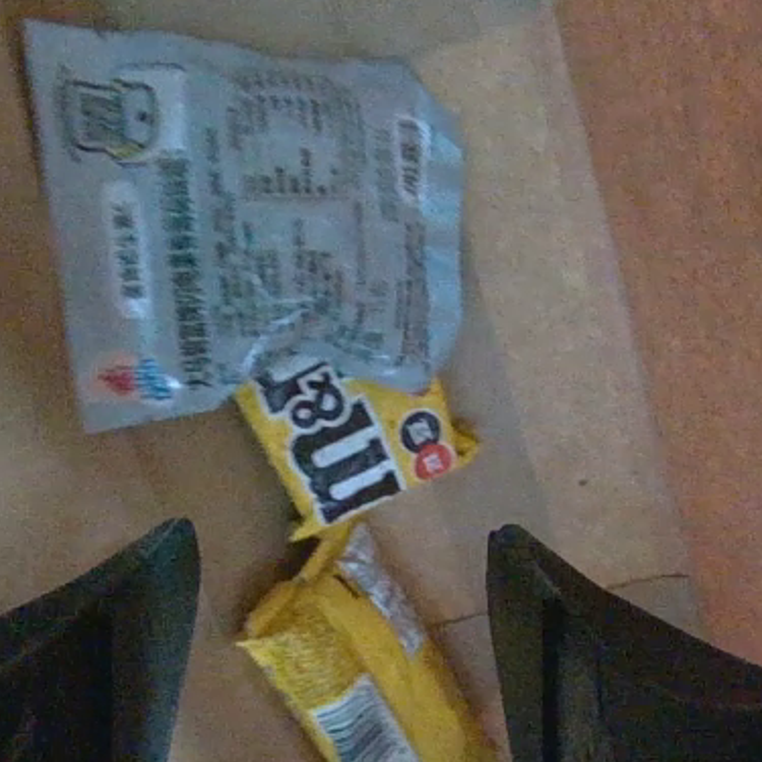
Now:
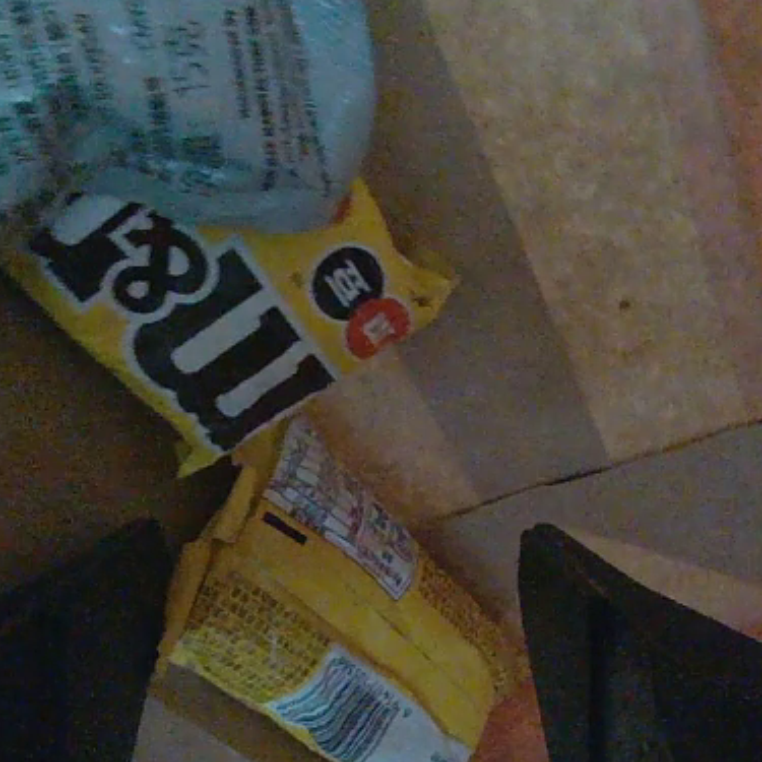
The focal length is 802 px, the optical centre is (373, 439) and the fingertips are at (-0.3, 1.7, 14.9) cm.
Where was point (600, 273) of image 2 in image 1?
[568, 459]
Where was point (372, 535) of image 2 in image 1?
[398, 608]
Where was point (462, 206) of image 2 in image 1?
[490, 404]
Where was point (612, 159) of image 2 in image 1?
[580, 392]
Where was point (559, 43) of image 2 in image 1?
[554, 326]
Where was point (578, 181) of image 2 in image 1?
[559, 402]
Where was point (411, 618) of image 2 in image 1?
[416, 674]
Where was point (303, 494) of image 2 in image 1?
[360, 568]
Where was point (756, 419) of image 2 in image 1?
[664, 574]
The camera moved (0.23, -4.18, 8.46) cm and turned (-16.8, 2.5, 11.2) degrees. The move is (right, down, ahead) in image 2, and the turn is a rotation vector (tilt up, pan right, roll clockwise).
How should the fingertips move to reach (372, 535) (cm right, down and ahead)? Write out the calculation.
Match in image 1: (398, 608)
Lens distortion: small
Without the rotation = (398, 608) rotated by (16.8, -2.5, -11.2) degrees = (372, 367)
Parallax in y = 367 - 535 = -168 px
Pixels from centre = 367 - 439 = -72 px
Depth = (focal length × move down - pixels from centre × move ahead) / parallax = (802 × (-4.18) - (-72) × 8.46) / (-168) = (-3352.36 - (-609.12)) / (-168) = -2743.24 / (-168) = 16.3 cm
Right of the camera = (x - centre x) × depth / focal length = (372 - 373) × 16.3 / 802 = 0.0 cm
Down from the camera = (y - centre y) × depth / focal length = (535 - 439) × 16.3 / 802 = 2.0 cm
From the fingertips = (right, down, depth) - fingertips = (0.0, 2.0, 16.3) - (-0.3, 1.7, 14.9) = (0.3, 0.3, 1.4) cm
Between the fingers? maybe
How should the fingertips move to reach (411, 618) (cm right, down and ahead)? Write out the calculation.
Match in image 1: (416, 674)
Lens distortion: small
Without the rotation = (416, 674) rotated by (16.8, -2.5, -11.2) degrees = (400, 425)
Parallax in y = 425 - 618 = -193 px
Pixels from centre = 425 - 439 = -14 px
Depth = (focal length × move down - pixels from centre × move ahead) / parallax = (802 × (-4.18) - (-14) × 8.46) / (-193) = (-3352.36 - (-118.44)) / (-193) = -3233.92 / (-193) = 16.8 cm
Right of the camera = (x - centre x) × depth / focal length = (411 - 373) × 16.8 / 802 = 0.8 cm
Down from the camera = (y - centre y) × depth / focal length = (618 - 439) × 16.8 / 802 = 3.7 cm
From the fingertips = (right, down, depth) - fingertips = (0.8, 3.7, 16.8) - (-0.3, 1.7, 14.9) = (1.1, 2.0, 1.9) cm
Between the fingers? no
